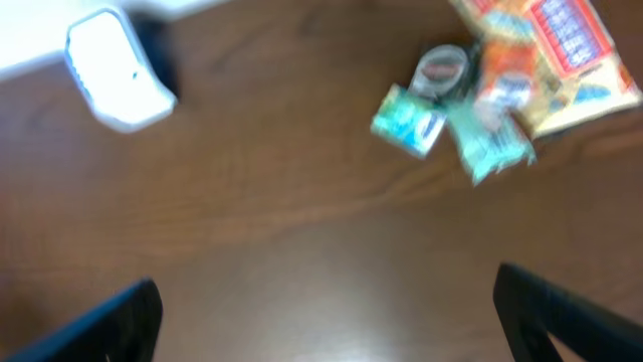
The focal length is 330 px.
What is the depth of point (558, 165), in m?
0.375
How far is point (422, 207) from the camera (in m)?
0.394
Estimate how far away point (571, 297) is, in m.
0.070
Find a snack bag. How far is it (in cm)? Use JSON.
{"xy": [586, 88], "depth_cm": 33.5}
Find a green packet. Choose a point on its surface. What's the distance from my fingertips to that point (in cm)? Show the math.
Where the fingertips would meet: at (317, 299), depth ~ 9.5 cm
Green packet: at (409, 120), depth ~ 38.4 cm
Ahead = object depth - fingertip depth = 38.4 - 9.5 = 28.9 cm
Right of the fingertips ~ 10.7 cm
Down from the fingertips ~ -10.5 cm
Distance = sqrt(ahead**2 + right**2 + down**2) = sqrt(28.9**2 + 10.7**2 + (-10.5)**2) = 32.6 cm
